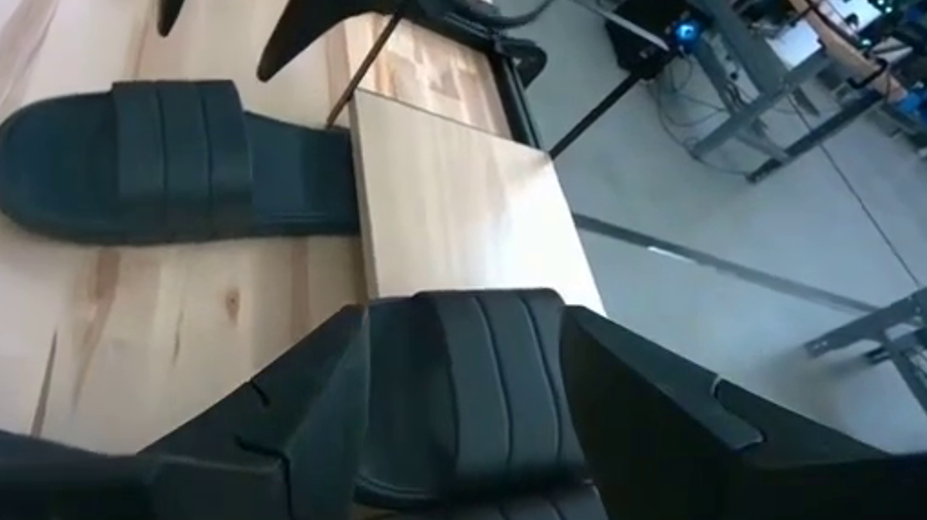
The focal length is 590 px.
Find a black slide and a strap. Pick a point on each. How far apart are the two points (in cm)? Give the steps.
Black slide: at (138, 165), depth ~ 29.8 cm
Strap: at (517, 446), depth ~ 25.9 cm
Offset across the image ~ 22.6 cm
Depth offset = 29.8 - 25.9 = 3.9 cm
Total distance = sqrt(offset across the image**2 + depth offset**2) = sqrt(22.6**2 + 3.9**2) = 22.9 cm
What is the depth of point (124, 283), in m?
0.313
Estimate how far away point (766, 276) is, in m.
2.832
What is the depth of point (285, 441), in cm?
6.1
